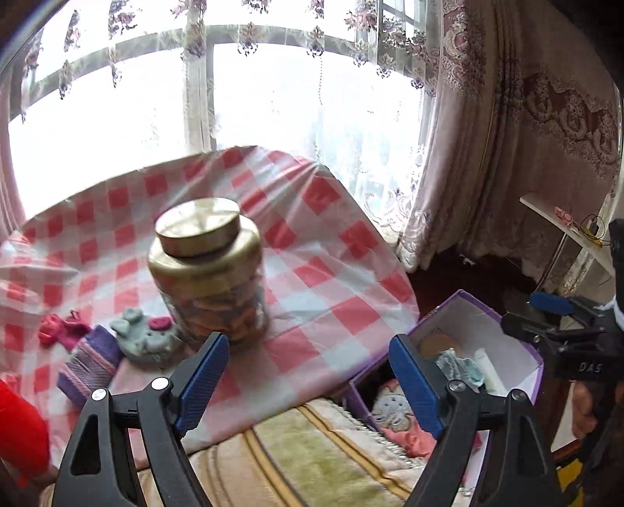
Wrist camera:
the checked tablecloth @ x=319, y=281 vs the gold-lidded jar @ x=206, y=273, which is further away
the checked tablecloth
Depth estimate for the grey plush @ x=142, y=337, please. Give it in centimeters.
25.8 centimeters
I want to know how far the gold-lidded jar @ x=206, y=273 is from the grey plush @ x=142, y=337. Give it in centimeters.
16.1 centimeters
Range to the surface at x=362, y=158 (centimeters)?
96.0 centimeters
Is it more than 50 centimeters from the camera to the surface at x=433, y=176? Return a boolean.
true
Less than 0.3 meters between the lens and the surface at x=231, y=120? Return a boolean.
false
